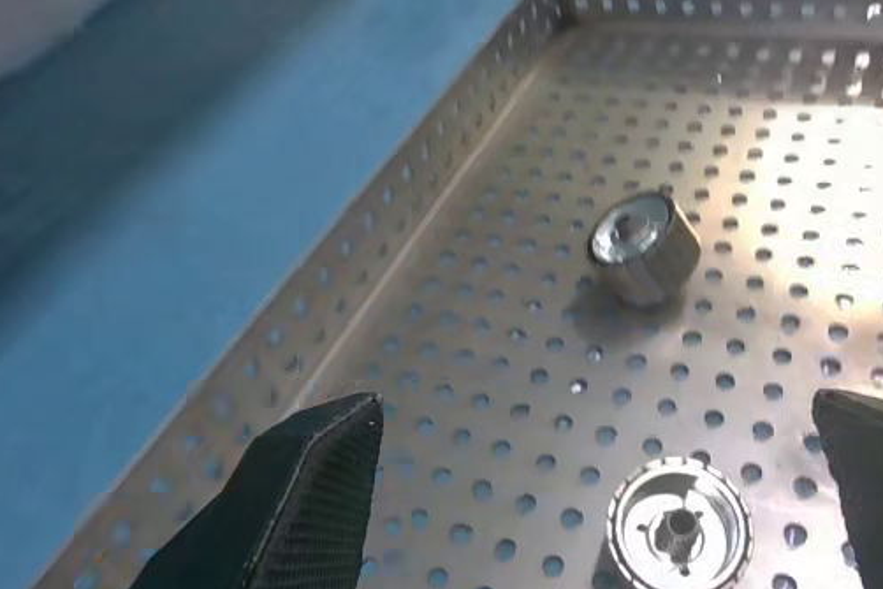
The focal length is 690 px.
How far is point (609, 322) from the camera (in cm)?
24.2
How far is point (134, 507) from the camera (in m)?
0.195
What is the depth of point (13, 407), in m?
0.264
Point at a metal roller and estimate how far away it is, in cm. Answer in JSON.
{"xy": [642, 247], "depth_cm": 22.6}
